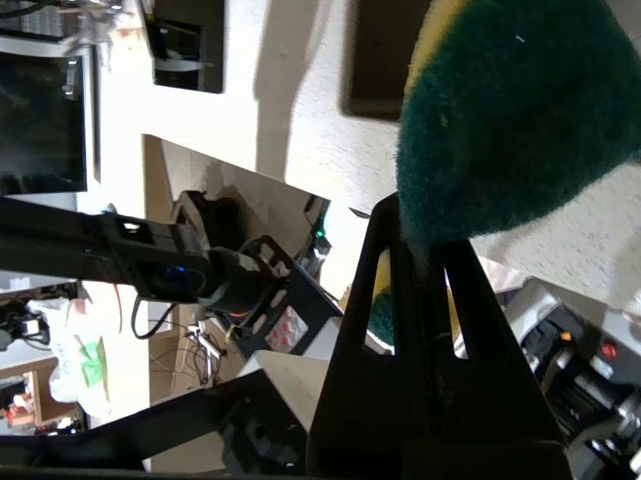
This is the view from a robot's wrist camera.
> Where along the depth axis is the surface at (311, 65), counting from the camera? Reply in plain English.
The distance from the camera to the surface at (311, 65) is 57.6 cm.
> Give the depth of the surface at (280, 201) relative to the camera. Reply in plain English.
The distance from the camera to the surface at (280, 201) is 222.1 cm.
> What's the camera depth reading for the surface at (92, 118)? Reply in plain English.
The depth of the surface at (92, 118) is 129.2 cm.
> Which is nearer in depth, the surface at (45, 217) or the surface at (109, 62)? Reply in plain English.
Of the surface at (45, 217) and the surface at (109, 62), the one in front from the camera's view is the surface at (45, 217).
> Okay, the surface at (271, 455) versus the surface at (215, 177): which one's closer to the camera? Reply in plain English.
Between the surface at (215, 177) and the surface at (271, 455), the nearer to the camera turns out to be the surface at (271, 455).
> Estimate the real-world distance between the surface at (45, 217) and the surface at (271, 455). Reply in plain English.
The Euclidean distance from the surface at (45, 217) to the surface at (271, 455) measures 36.2 cm.
